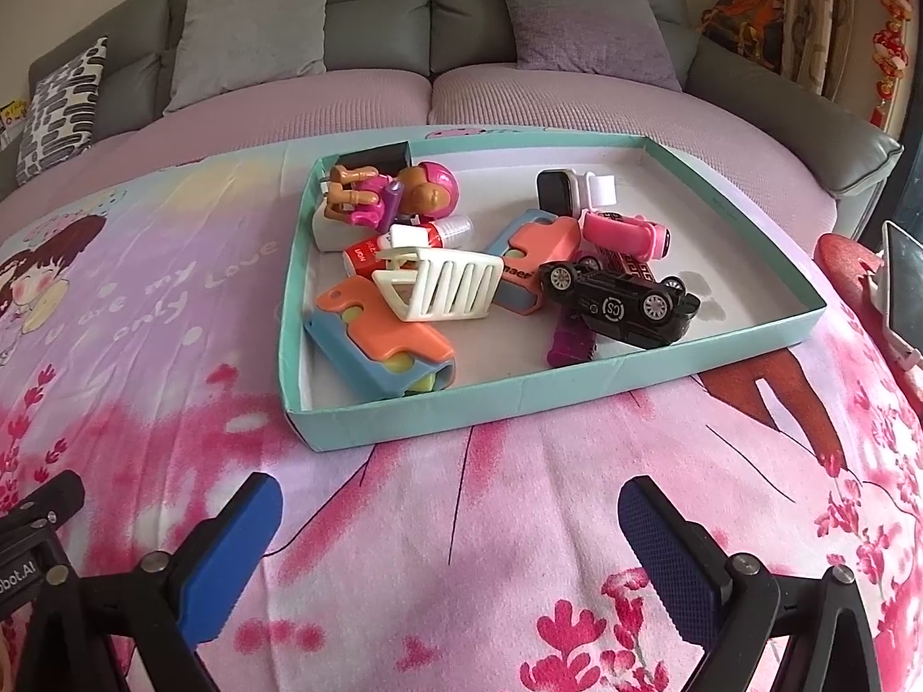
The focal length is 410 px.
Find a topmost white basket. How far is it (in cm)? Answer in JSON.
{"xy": [443, 289], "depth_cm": 16.7}
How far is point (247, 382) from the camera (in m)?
0.175
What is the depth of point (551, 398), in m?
0.154
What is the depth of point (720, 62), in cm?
67.3
